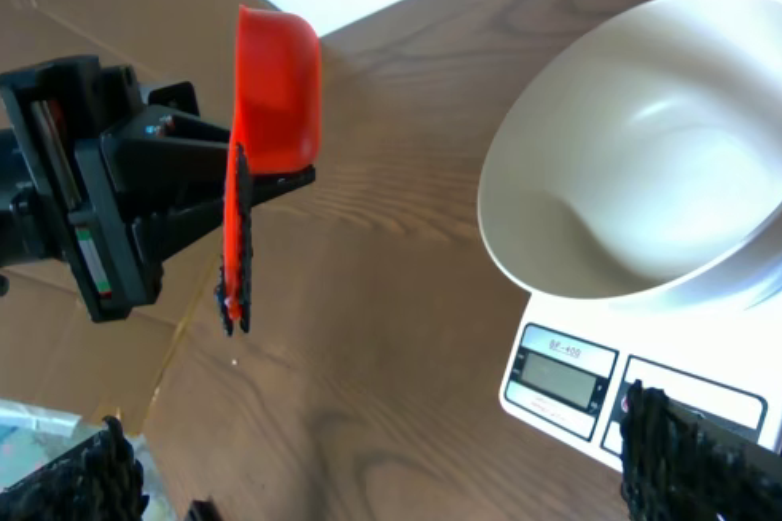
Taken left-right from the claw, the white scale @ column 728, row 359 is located 179 millimetres right.
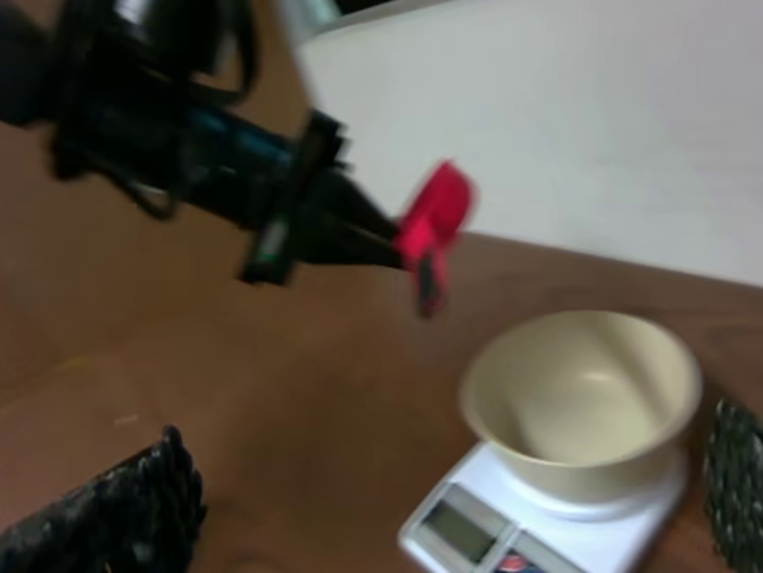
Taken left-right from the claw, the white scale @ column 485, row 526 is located 36 millimetres right.
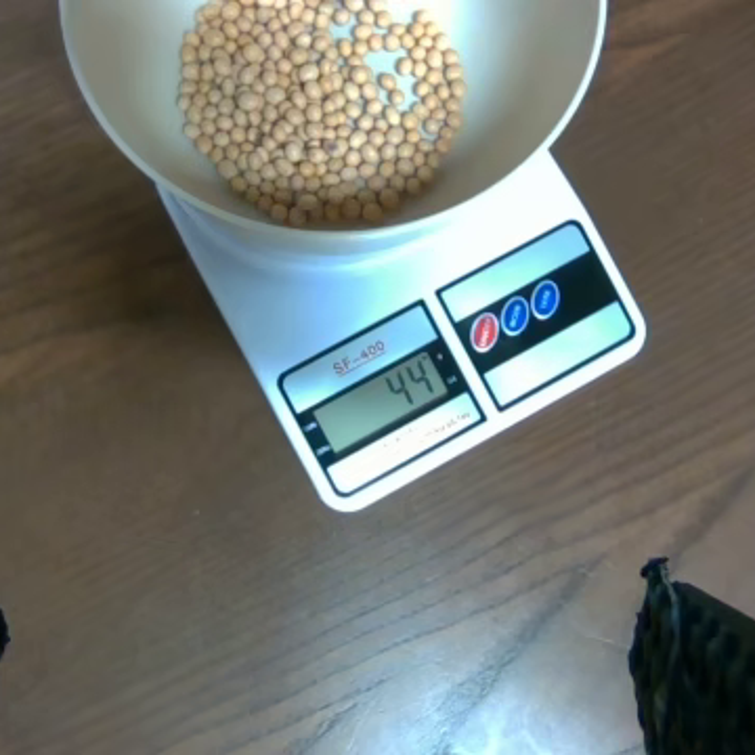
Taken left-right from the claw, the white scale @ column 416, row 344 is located 37 millimetres right.
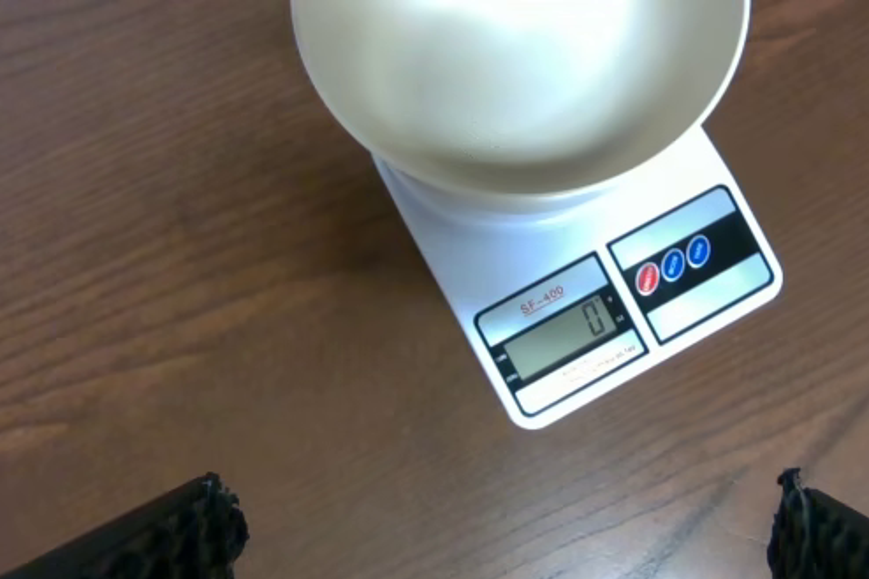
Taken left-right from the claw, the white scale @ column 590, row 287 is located 38 millimetres right.
